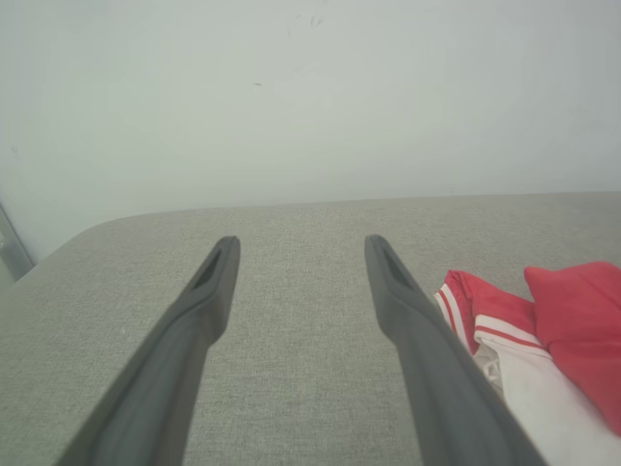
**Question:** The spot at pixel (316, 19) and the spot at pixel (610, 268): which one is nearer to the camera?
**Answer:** The spot at pixel (610, 268)

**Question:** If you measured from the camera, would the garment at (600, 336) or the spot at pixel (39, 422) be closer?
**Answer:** The garment at (600, 336)

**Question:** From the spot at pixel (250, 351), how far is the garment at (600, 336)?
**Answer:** Approximately 22.9 centimeters

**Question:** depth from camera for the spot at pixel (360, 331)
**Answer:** Approximately 25.6 centimeters

